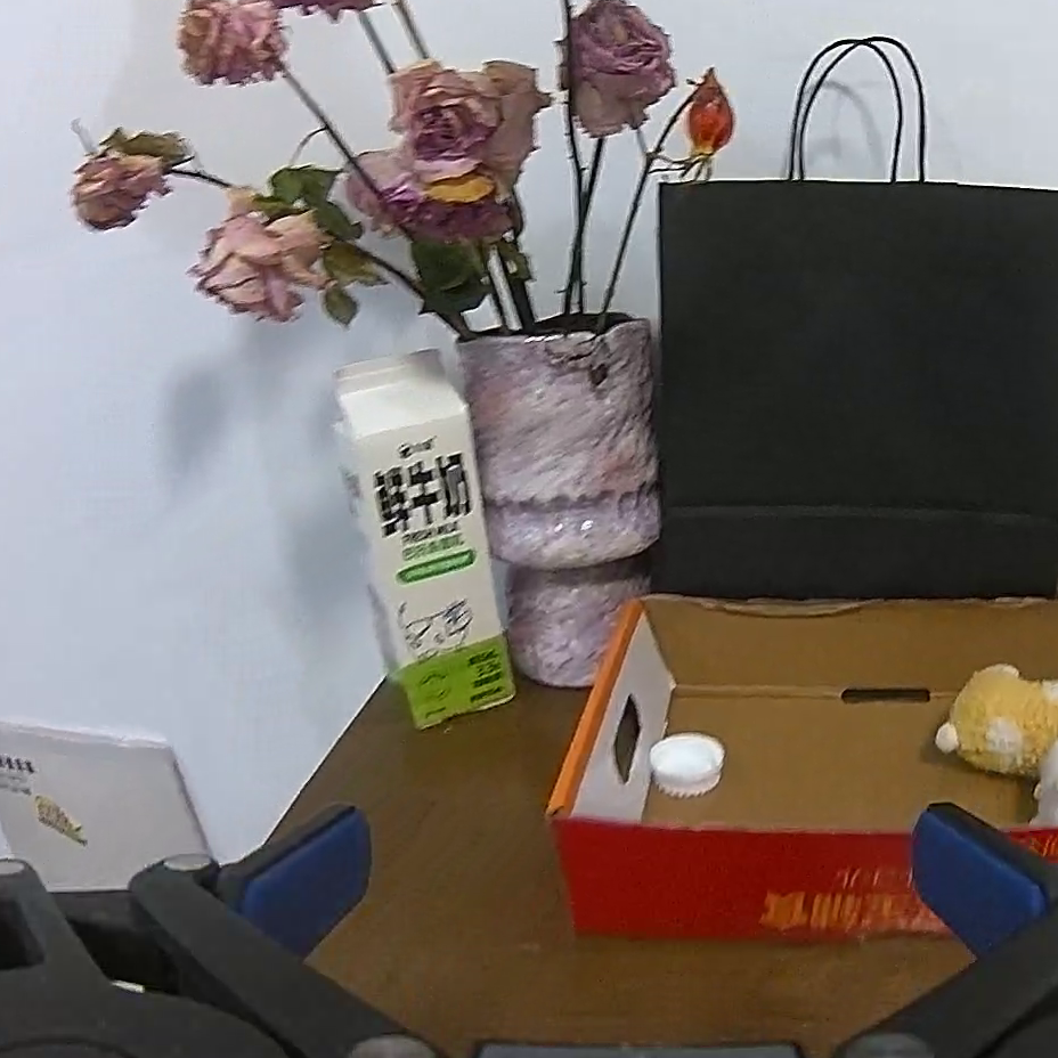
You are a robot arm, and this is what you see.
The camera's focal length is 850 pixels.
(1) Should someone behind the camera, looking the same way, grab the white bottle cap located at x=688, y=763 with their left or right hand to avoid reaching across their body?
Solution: Right.
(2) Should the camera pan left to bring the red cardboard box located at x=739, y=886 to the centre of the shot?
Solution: No.
